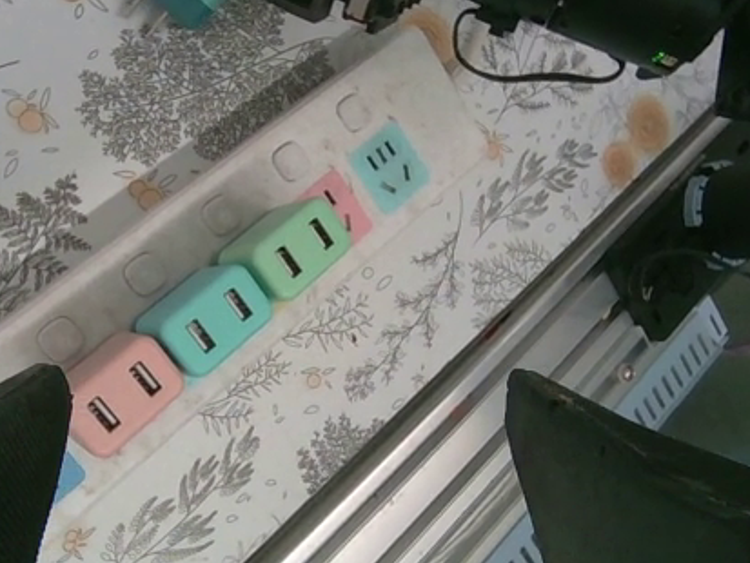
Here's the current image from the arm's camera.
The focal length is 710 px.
The white power strip seen at (x=400, y=82), relative to the gripper: left side or right side? -> Right.
The pink plug seen at (x=129, y=380), relative to the gripper: left side or right side? -> Left.
How far is the white power strip seen at (x=400, y=82) in front of your fingers, counting only the direction they point? -> 21.8 cm.
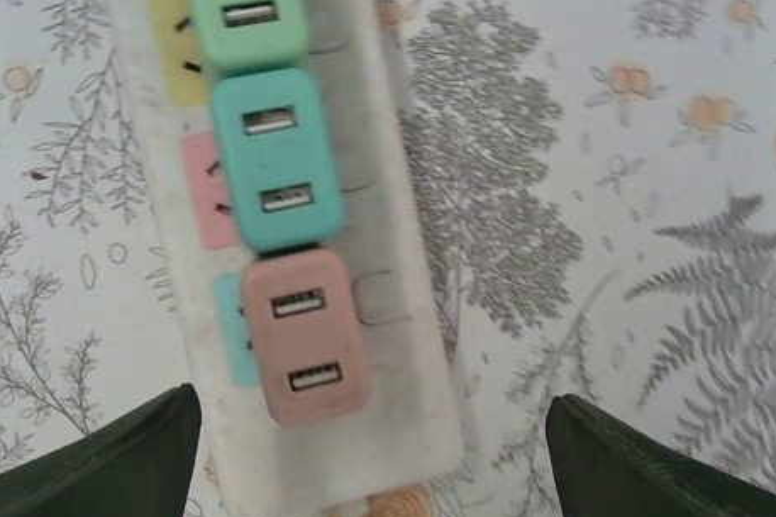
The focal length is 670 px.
The white power strip seen at (x=280, y=472), relative to the gripper: left side or right side? -> Left.
The teal plug seen at (x=271, y=136), relative to the gripper: left side or right side? -> Left.
How far is the white power strip seen at (x=280, y=472) in front of your fingers, counting only the direction they point? -> 1.5 cm.
